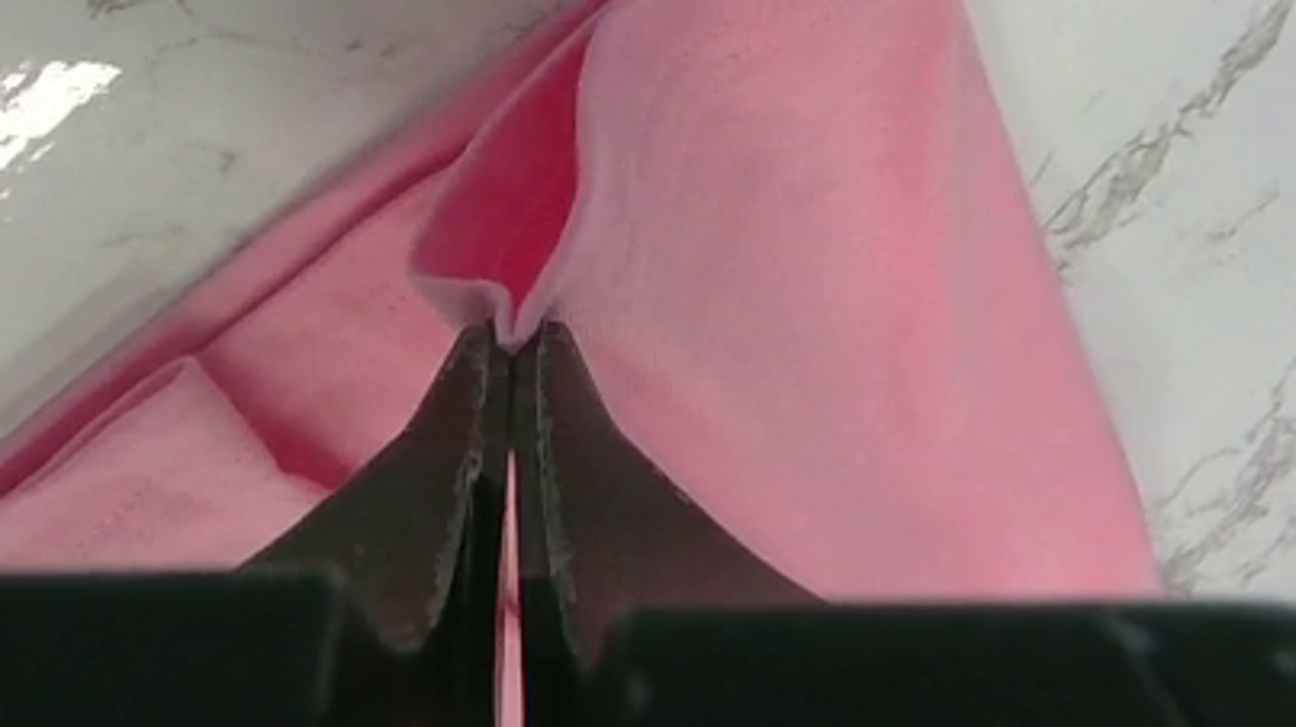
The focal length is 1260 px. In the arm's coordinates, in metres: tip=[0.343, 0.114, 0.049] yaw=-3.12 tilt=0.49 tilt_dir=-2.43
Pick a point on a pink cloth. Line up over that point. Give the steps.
Pink cloth: at (741, 172)
Where the gripper would land: (422, 208)
Error right in the picture ~ 0.049 m
Error up in the picture ~ -0.004 m
Picture right, in the arm's axes = (cos(yaw), sin(yaw)) = (cos(-3.12), sin(-3.12)) = (-1.000, -0.022)
Picture up, in the arm's axes = (-sin(yaw), cos(yaw)) = (0.022, -1.000)
Move = error right * picture right + error up * picture up = 0.049 * (-1.000, -0.022) + (-0.004) * (0.022, -1.000) = (-0.049, 0.003) m
Target = tip + move = (0.343, 0.114) + (-0.049, 0.003) = (0.294, 0.117) m
Distance to move = sqrt((-0.049)**2 + 0.003**2) = 0.049 m
Lined up before moving (within 0.02 m)? 0.049 >= 0.02, so no
